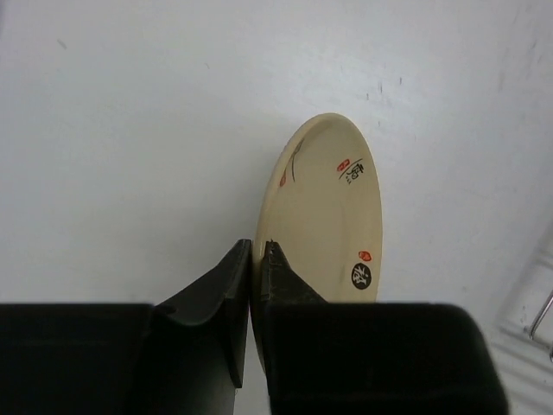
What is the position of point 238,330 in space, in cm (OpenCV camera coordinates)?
(-1.0, 4.0, 11.3)

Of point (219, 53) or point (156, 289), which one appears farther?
point (156, 289)

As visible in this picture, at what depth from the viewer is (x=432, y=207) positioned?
25.7cm

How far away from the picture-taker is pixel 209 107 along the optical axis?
0.251 m

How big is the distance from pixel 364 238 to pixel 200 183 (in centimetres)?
12.7

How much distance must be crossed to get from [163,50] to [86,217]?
0.141 m

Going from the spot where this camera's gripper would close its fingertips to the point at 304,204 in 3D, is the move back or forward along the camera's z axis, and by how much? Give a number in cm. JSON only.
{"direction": "forward", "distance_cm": 3.5}

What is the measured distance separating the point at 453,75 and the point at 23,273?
369mm

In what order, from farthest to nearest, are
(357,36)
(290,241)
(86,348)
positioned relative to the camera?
(357,36) → (290,241) → (86,348)

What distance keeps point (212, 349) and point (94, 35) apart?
264 mm

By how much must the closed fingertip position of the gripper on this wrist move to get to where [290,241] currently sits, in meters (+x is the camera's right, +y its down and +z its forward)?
(0.016, 0.000, 0.030)

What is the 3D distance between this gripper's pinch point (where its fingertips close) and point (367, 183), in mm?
104

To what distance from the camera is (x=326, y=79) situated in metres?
0.246

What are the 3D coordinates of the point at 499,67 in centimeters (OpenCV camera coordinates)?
(16.6, -10.3, 24.2)

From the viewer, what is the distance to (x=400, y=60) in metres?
0.243

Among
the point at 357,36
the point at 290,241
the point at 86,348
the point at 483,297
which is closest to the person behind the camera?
the point at 86,348

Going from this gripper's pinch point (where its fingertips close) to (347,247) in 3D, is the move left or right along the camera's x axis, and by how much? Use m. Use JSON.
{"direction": "right", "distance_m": 0.055}

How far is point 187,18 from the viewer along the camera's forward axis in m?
0.243

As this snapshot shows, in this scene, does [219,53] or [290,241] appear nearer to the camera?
[290,241]

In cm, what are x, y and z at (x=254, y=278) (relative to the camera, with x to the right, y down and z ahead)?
(-0.6, 2.5, 12.5)

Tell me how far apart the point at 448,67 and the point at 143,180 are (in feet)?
0.791

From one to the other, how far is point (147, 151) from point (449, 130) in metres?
0.227

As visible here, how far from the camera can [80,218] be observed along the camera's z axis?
0.268 metres

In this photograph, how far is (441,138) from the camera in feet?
0.819

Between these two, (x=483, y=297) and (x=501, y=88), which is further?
(x=483, y=297)

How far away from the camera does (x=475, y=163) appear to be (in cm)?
25.1

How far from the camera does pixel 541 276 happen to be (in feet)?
0.862
